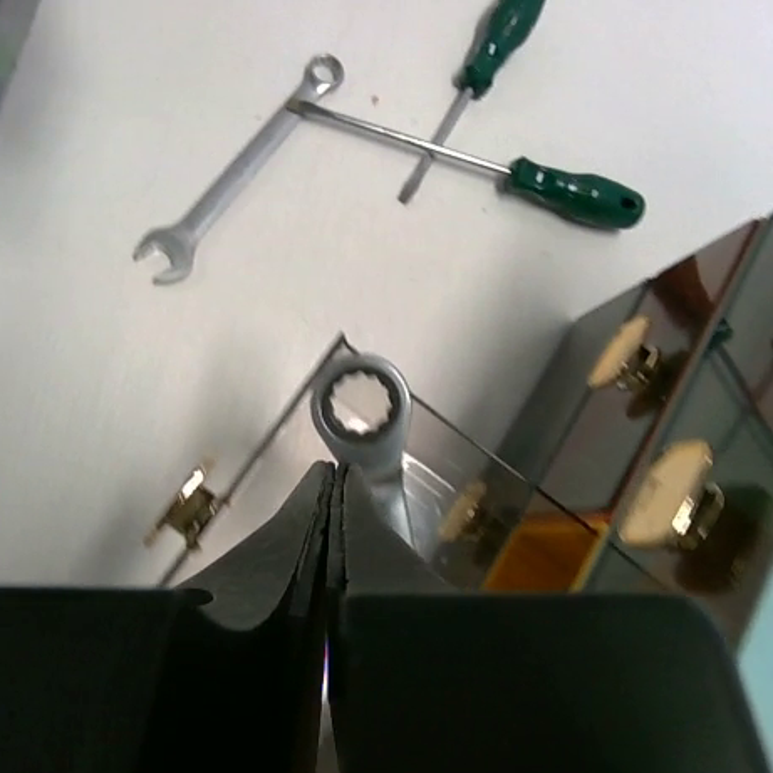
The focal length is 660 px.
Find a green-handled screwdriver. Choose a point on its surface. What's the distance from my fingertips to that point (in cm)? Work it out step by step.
Where the fingertips would meet: at (336, 478), depth ≈ 14.9 cm
Green-handled screwdriver: at (596, 202), depth ≈ 43.4 cm
Forward = object depth − fingertip depth = 43.4 − 14.9 = 28.5 cm
Right of the fingertips ≈ 16.0 cm
Down from the fingertips ≈ -15.2 cm
Total distance = √(forward² + right² + down²) = √(28.5² + 16.0² + (-15.2)²) = 36.0 cm
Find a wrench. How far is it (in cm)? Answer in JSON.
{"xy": [175, 240], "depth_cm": 37.2}
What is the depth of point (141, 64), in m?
0.39
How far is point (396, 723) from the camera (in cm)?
2.9
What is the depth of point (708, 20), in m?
0.53
